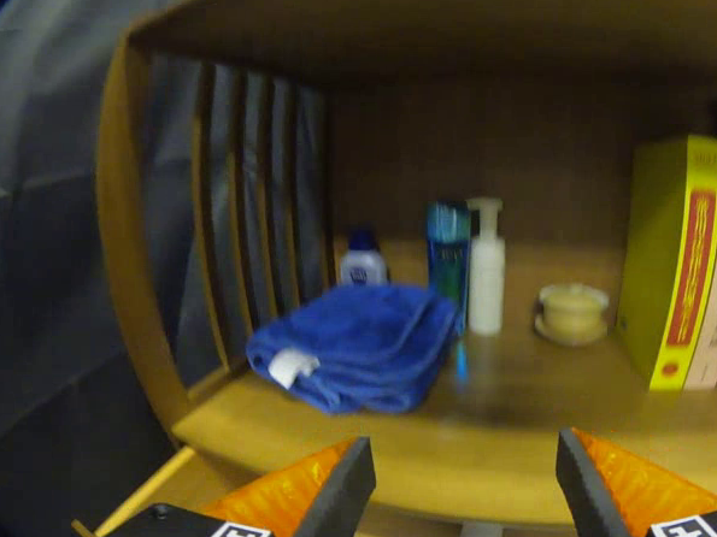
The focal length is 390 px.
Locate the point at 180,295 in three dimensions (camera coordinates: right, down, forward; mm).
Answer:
(-480, 74, 972)

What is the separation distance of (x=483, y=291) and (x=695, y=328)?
0.26 m

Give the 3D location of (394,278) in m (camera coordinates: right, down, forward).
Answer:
(0.053, 0.017, 0.584)

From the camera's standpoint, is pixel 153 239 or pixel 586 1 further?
pixel 153 239

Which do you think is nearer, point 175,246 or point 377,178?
point 377,178

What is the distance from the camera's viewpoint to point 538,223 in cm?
46.9

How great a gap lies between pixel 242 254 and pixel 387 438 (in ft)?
0.91

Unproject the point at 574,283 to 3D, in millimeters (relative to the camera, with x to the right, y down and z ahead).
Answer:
(280, 21, 462)

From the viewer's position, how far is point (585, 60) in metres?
0.32

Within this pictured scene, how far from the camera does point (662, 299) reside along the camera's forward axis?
29.1cm

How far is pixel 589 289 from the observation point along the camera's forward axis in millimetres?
445

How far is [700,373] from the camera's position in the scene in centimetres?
26.8

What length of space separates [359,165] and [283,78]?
0.612 feet

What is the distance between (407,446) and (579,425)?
0.489 feet

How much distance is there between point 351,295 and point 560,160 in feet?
1.06

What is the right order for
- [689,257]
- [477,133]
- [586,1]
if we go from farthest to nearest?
[477,133], [689,257], [586,1]

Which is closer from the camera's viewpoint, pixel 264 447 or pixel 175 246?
pixel 264 447

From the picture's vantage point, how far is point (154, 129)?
0.83m

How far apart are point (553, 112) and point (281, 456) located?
1.737ft

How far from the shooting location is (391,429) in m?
0.31

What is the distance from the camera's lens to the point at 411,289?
1.391 feet

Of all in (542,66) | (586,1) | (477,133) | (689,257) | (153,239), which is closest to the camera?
(586,1)

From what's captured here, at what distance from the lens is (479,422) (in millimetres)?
307
